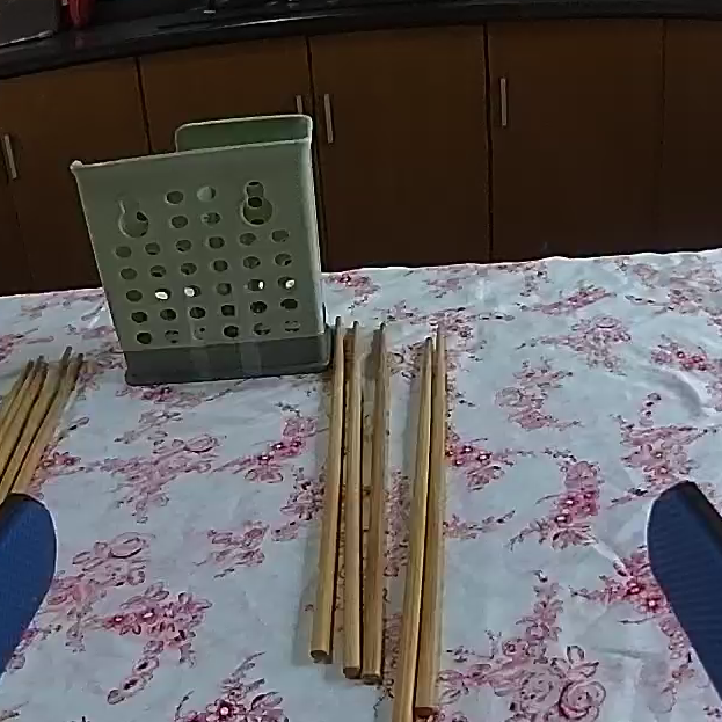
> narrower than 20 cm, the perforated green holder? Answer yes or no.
Yes.
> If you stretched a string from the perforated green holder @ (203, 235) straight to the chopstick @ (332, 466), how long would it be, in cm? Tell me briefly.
Close to 14 cm.
